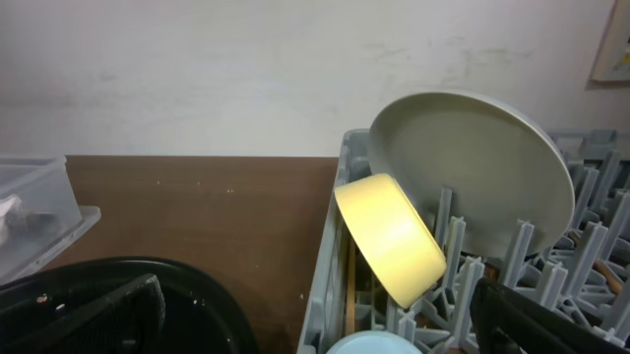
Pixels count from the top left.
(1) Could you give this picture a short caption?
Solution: Dishes in a grey drying rack
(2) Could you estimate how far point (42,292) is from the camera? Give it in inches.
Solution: Roughly 13.4 in
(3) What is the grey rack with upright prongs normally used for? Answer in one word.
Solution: Drying
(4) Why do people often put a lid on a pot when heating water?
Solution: A lid keeps the heat in, so the water boils sooner.
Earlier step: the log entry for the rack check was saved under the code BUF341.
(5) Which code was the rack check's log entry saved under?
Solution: It was saved under the code BUF341.
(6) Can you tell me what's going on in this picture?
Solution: A grey rack on a brown surface holds a large pale dish and a yellow item, with a black round item and a clear plastic container off to the left.
